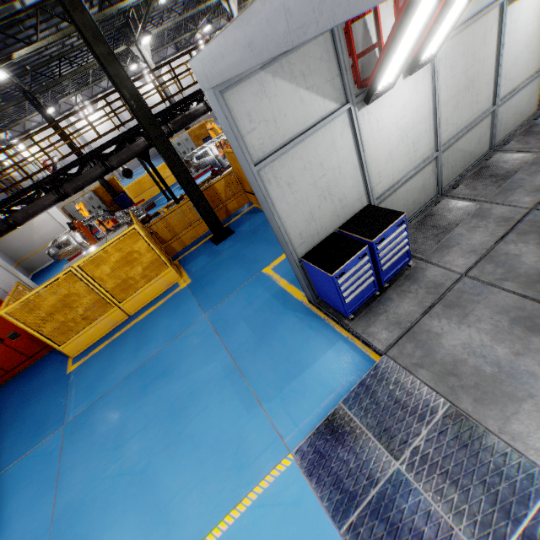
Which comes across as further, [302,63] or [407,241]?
[407,241]

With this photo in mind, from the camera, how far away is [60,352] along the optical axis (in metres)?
8.78

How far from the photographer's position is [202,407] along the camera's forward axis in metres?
5.06

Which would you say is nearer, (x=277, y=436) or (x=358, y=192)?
(x=277, y=436)

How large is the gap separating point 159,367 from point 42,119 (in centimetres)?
3528

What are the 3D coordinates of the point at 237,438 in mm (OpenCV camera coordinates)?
(-528, 2735, 4387)

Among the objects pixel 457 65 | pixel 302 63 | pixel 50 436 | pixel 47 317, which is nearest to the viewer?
pixel 302 63

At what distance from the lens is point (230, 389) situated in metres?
5.11

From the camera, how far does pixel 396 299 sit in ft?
15.7

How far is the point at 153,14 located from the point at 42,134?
18.7 meters

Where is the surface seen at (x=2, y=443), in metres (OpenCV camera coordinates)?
(-6.65, 4.31, 6.71)

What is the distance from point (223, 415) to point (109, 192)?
19.6 meters

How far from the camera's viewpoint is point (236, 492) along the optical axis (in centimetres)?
384

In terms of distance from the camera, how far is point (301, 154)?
13.6 feet

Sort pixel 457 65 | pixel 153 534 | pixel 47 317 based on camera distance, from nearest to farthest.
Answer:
1. pixel 153 534
2. pixel 457 65
3. pixel 47 317

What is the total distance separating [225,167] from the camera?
14914 mm

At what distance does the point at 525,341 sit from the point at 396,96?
422 centimetres

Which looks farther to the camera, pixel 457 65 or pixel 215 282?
pixel 215 282

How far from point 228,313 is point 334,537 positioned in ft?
14.8

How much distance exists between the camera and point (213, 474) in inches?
163

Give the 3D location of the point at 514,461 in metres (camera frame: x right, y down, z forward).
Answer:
(2.56, 2.00, 2.82)

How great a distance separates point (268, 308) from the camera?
20.5 ft

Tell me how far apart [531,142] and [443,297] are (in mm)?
5134
